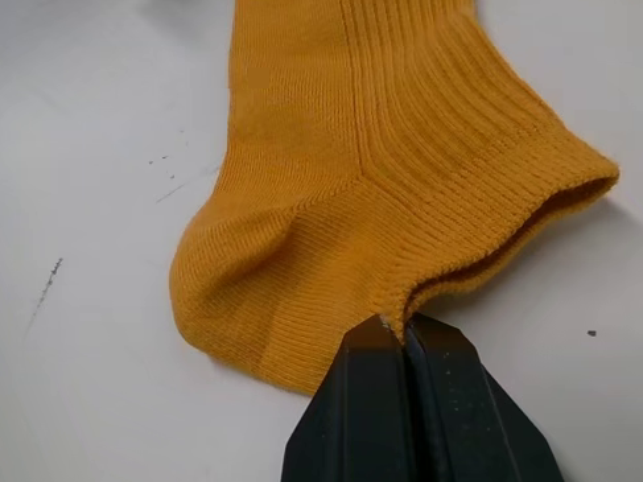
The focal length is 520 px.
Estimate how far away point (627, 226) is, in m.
0.10
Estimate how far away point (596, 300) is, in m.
0.10
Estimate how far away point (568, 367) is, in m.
0.09
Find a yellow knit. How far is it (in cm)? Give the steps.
Location: (394, 165)
Endpoints: (175, 257), (484, 33)
Size in the image = √((484 − 175)² + (257 − 33)²) = 382 px
Real size ≈ 9.0 cm
Distance = focal length × real size ÷ size in the image = 520 × 9.0 ÷ 382 = 12.3 cm
